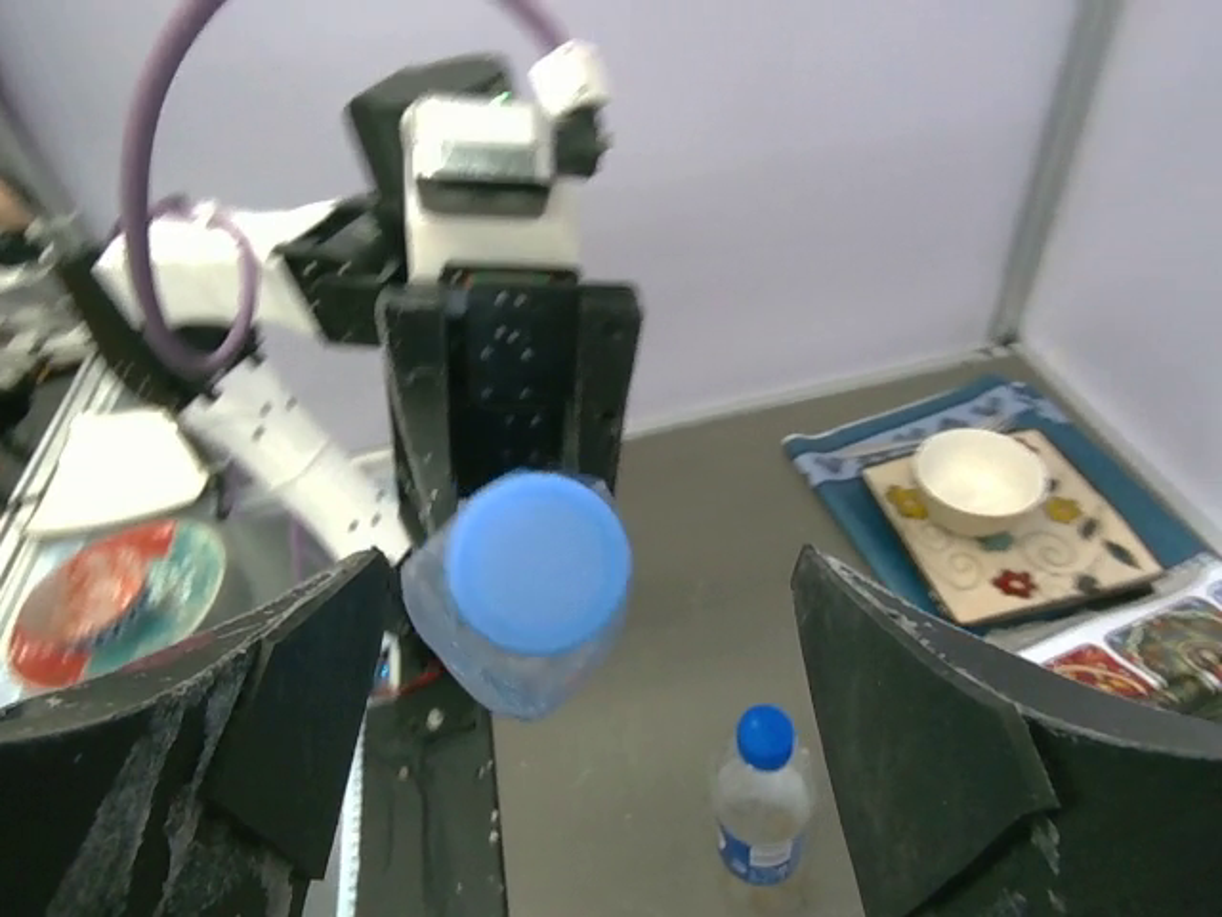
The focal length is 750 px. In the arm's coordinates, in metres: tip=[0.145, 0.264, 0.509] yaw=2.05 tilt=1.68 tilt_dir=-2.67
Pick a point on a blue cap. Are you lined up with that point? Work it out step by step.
Blue cap: pixel (537, 549)
Going straight down, the gripper lands at: (592, 566)
Offset right in the picture: about -0.009 m
Offset up in the picture: about -0.008 m, ignoring height (the point only appears above the landing spot because of the viewpoint)
Picture right, in the arm's axes = (cos(yaw), sin(yaw)) = (cos(2.05), sin(2.05)) = (-0.461, 0.887)
Picture up, in the arm's axes = (-sin(yaw), cos(yaw)) = (-0.887, -0.461)
Move = offset right * picture right + offset up * picture up = -0.009 * (-0.461, 0.887) + (-0.008) * (-0.887, -0.461) = (0.011, -0.004) m
Goal = tip + move = (0.145, 0.264) + (0.011, -0.004) = (0.156, 0.260) m
Length of the move = sqrt(0.011^2 + (-0.004)^2) = 0.012 m
Lined up (within 0.02 m)? 0.012 < 0.02, so yes
